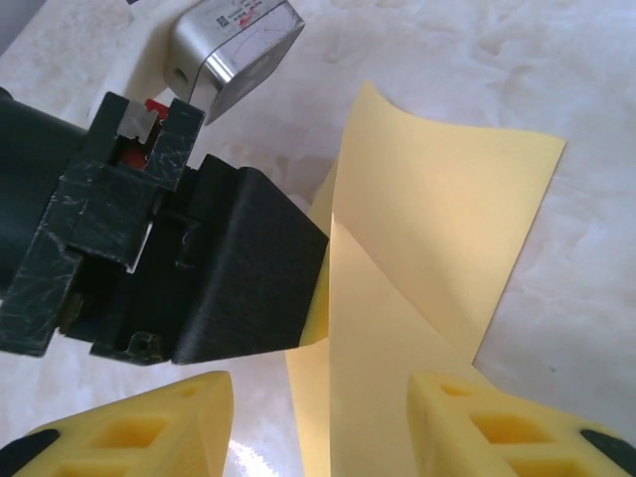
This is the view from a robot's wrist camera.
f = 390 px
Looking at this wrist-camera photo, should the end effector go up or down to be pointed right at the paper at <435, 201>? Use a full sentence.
In the camera picture, the jaws need to travel toward the paper at <435, 201> by going up.
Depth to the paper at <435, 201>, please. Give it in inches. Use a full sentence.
The camera is separated from the paper at <435, 201> by 7 in.
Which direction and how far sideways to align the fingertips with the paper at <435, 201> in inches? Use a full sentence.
The left/right displacement of the paper at <435, 201> relative to the tool tip is 2 in to the right.
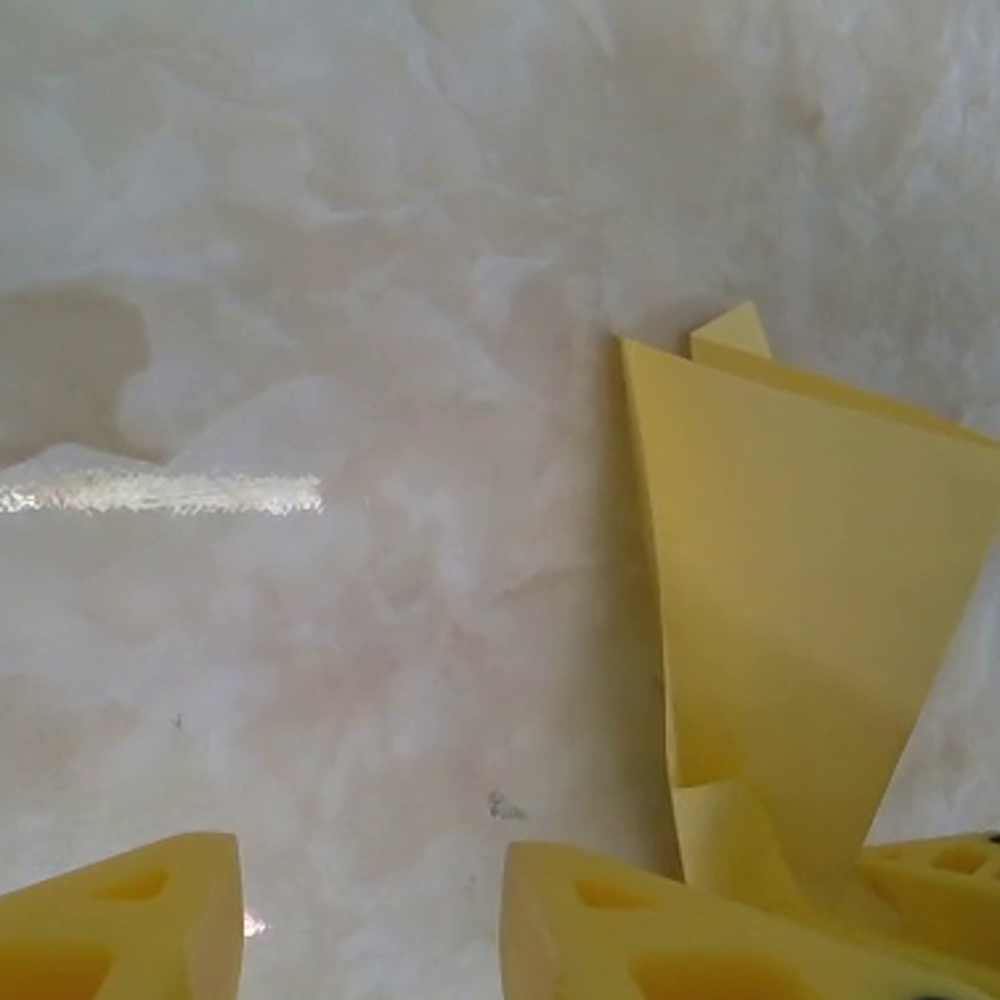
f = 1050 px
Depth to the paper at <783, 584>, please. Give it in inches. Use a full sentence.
The camera is separated from the paper at <783, 584> by 9 in.
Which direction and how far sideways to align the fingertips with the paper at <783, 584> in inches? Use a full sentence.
The left/right displacement of the paper at <783, 584> relative to the tool tip is 3 in to the right.
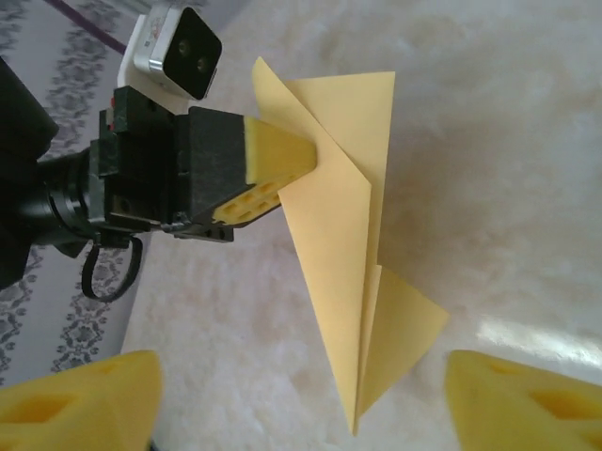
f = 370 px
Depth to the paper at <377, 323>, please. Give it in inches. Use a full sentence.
The camera is separated from the paper at <377, 323> by 7 in.
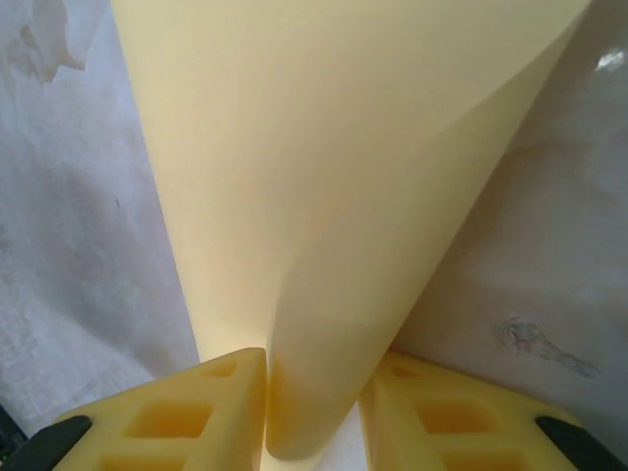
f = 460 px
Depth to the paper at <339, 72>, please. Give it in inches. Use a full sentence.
The camera is separated from the paper at <339, 72> by 3 in.
